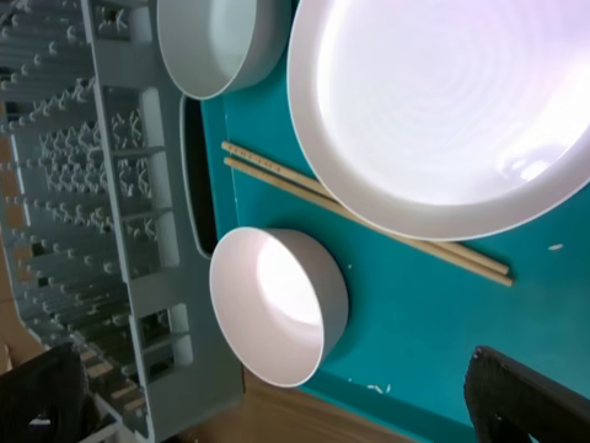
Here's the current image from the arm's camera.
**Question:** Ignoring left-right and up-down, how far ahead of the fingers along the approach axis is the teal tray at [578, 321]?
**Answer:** approx. 8.4 cm

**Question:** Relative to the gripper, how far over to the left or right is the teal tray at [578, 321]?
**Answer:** 14.8 cm right

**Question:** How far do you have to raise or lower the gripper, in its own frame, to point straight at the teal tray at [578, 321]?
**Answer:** 5.4 cm down

